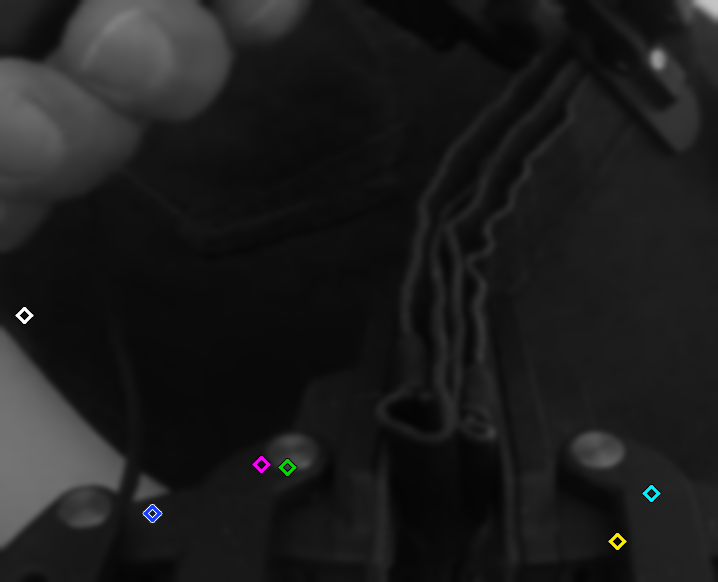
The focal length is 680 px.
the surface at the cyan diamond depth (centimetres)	7.6
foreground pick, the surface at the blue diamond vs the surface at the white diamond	surface at the blue diamond
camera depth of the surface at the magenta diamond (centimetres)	8.9
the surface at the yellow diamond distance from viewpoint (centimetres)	7.3
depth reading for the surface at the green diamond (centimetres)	8.8
